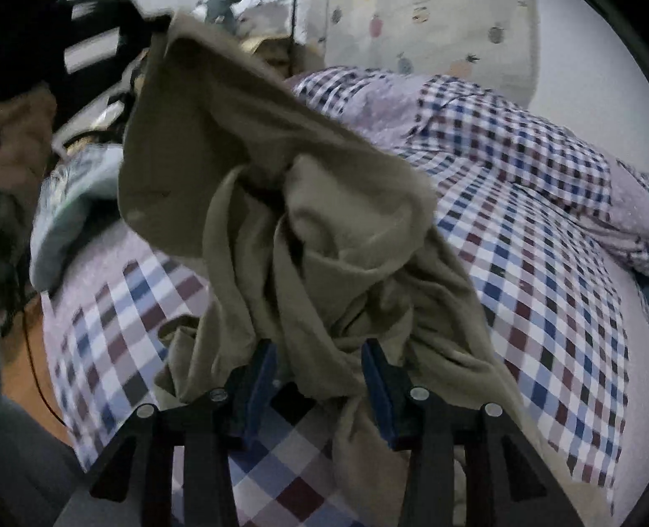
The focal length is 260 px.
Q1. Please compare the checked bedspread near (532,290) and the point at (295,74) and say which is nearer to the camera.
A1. checked bedspread near (532,290)

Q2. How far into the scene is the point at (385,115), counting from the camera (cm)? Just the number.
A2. 65.6

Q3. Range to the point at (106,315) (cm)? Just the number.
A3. 19.3

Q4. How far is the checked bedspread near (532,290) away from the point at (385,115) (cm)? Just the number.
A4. 62.5

